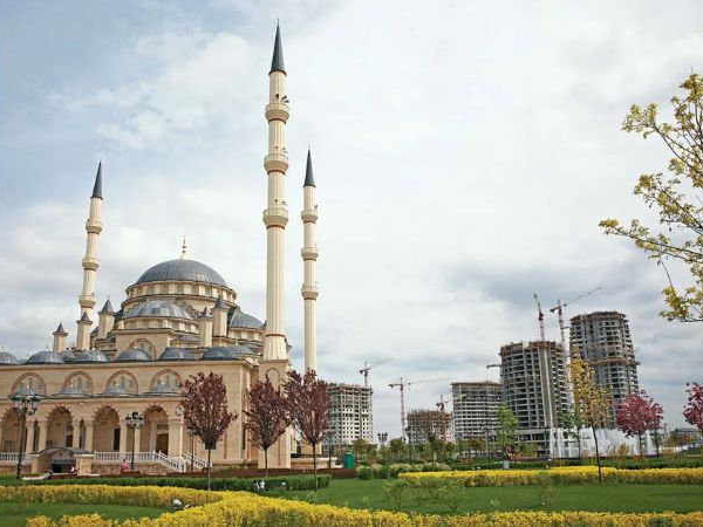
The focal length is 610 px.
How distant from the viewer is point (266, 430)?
26272 mm

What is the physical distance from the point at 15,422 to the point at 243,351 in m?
15.8

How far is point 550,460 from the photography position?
124ft

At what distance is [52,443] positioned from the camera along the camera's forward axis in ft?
126

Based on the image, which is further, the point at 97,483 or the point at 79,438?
the point at 79,438

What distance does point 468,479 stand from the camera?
2439cm

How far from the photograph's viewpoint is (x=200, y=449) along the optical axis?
3612cm

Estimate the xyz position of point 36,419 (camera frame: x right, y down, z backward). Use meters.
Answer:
(-19.11, 9.50, -36.40)

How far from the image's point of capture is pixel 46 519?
10384 millimetres

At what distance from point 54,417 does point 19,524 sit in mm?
27717

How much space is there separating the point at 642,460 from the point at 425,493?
16.9 metres

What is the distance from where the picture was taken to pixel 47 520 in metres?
10.4

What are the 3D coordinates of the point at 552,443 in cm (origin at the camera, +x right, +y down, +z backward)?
(1703, 1530, -5287)

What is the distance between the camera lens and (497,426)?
59.0 meters

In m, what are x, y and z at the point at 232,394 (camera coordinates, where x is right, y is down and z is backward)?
(-7.42, 8.13, -37.81)

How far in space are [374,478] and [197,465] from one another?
415 inches

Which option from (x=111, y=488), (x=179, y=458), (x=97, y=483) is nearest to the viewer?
(x=111, y=488)

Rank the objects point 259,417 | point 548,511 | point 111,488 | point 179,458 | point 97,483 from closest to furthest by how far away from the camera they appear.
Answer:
point 548,511
point 111,488
point 97,483
point 259,417
point 179,458

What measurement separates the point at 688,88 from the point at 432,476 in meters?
12.9

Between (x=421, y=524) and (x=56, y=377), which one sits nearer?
(x=421, y=524)

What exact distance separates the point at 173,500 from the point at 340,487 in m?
10.8

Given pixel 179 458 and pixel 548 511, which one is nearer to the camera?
pixel 548 511

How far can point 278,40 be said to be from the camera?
4189 centimetres
